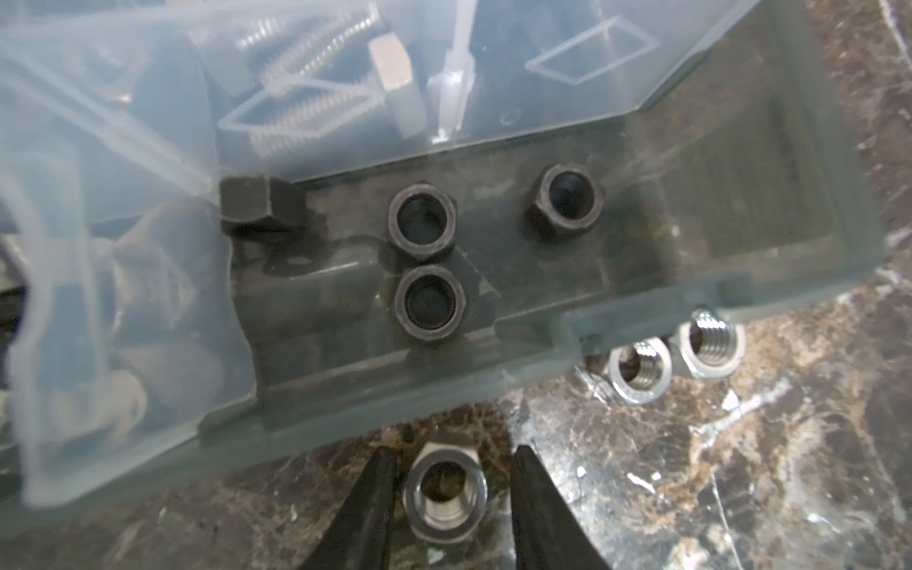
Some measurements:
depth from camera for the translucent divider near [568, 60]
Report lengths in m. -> Its depth is about 0.080 meters.
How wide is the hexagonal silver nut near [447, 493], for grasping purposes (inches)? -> 0.9 inches wide.
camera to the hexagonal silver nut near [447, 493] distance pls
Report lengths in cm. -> 10.0 centimeters.
